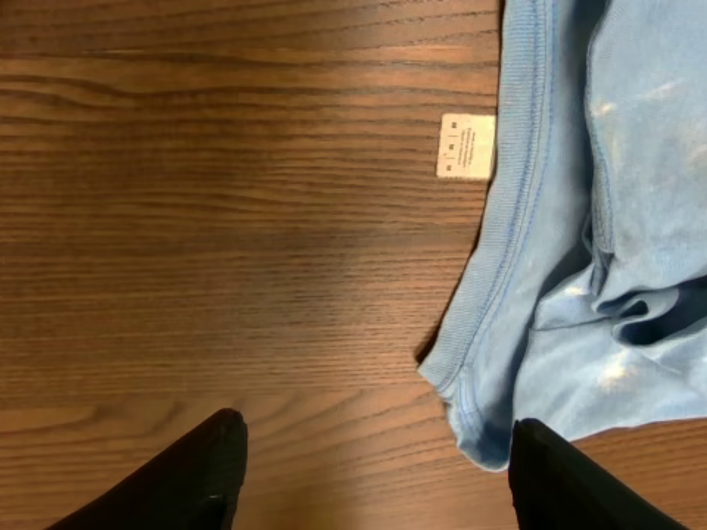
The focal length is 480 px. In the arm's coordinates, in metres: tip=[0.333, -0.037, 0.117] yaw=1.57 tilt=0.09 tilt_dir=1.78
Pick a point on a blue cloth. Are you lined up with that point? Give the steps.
Blue cloth: at (650, 308)
Where the gripper would land: (356, 220)
Gap right in the image ≈ 0.145 m
Gap up in the image ≈ -0.047 m
Image right, in the arm's axes = (cos(yaw), sin(yaw)) = (cos(1.57), sin(1.57)) = (0.001, 1.000)
Image up, in the arm's axes = (-sin(yaw), cos(yaw)) = (-1.000, 0.001)
Move = gap right × image right + gap up × image up = 0.145 × (0.001, 1.000) + (-0.047) × (-1.000, 0.001) = (0.047, 0.145) m
Target = tip + move = (0.333, -0.037) + (0.047, 0.145) = (0.380, 0.108) m
Distance to move = √(0.047² + 0.145²) = 0.152 m
Lined up (within 0.02 m)? 0.152 ≥ 0.02, so no
